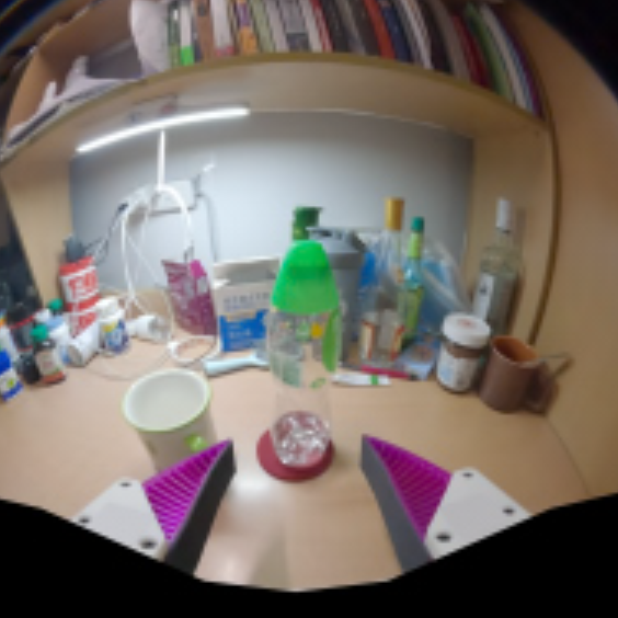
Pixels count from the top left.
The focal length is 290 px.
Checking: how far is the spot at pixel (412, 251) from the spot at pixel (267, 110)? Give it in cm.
Around 38.0 centimeters.
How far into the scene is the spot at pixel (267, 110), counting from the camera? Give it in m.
Approximately 0.451 meters.
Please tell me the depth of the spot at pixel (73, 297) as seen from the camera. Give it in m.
The camera is 0.489 meters from the spot at pixel (73, 297).
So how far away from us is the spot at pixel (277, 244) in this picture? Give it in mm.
Looks like 696 millimeters.
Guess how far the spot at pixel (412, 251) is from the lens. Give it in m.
The depth is 0.463 meters.
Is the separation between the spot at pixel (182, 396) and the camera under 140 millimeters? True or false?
False.
